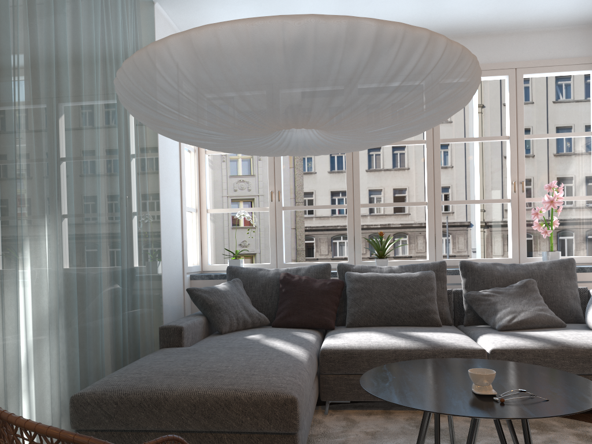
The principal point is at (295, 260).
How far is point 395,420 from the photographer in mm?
2880

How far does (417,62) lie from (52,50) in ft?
5.76

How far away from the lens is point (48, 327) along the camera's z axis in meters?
2.31

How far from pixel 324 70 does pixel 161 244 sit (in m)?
2.43

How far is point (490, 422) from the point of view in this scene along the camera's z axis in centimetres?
280

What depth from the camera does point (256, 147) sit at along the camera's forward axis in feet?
7.56

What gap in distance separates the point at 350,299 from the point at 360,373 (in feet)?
2.58

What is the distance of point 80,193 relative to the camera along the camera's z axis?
2612 mm

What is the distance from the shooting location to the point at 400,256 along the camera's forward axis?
57.6m

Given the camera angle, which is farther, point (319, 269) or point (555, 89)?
point (555, 89)

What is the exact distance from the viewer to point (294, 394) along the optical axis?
2.05 meters

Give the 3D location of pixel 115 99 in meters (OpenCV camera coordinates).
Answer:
(-1.07, -0.95, 3.02)

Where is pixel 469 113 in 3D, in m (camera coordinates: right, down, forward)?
(18.37, -15.58, 54.24)

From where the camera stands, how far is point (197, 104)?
1.76 meters

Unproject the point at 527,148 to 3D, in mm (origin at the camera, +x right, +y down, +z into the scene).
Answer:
(22503, -10901, 49688)

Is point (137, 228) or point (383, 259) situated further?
point (383, 259)

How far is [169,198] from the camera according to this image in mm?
3863

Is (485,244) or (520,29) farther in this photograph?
(485,244)

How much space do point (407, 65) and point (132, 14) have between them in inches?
94.6

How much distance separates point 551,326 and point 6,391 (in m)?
3.08

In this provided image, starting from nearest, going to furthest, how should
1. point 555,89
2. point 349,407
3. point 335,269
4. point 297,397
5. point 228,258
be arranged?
point 297,397, point 349,407, point 335,269, point 555,89, point 228,258

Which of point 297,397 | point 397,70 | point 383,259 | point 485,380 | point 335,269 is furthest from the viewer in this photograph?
point 335,269

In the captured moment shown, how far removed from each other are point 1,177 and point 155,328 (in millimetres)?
1721
